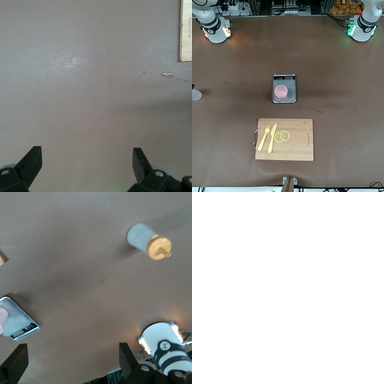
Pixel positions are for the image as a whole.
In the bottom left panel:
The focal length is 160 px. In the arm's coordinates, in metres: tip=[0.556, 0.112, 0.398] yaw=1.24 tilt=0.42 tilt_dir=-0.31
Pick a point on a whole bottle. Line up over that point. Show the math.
Whole bottle: at (148, 242)
Going straight down, the gripper lands at: (78, 244)
Error right in the image ≈ 0.168 m
Error up in the image ≈ 0.041 m
Image right, in the arm's axes = (cos(yaw), sin(yaw)) = (cos(1.24), sin(1.24)) = (0.325, 0.946)
Image up, in the arm's axes = (-sin(yaw), cos(yaw)) = (-0.946, 0.325)
Move = error right × image right + error up × image up = 0.168 × (0.325, 0.946) + 0.041 × (-0.946, 0.325) = (0.016, 0.172) m
Goal = tip + move = (0.556, 0.112) + (0.016, 0.172) = (0.572, 0.284) m
Length of the move = √(0.016² + 0.172²) = 0.173 m
Already lined up (within 0.02 m)? 0.173 ≥ 0.02, so no
